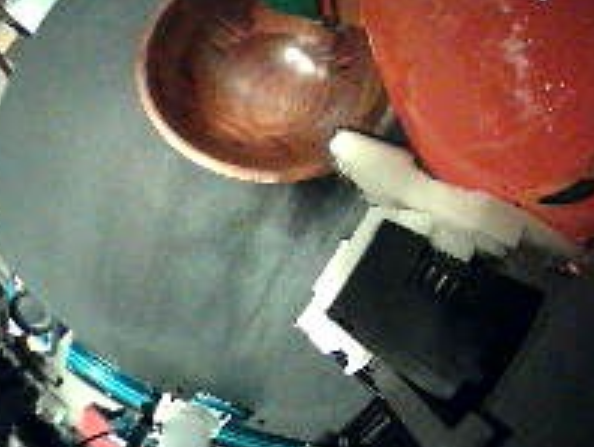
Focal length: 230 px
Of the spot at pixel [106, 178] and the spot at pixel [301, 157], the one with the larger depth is the spot at pixel [106, 178].
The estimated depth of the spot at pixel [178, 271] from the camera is 246 mm.
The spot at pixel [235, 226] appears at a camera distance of 247 mm.
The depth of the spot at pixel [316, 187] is 250 mm.
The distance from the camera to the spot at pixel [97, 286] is 237 mm.
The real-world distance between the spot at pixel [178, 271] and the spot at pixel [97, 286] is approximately 127 mm.
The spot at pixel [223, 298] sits 255 mm from the camera.
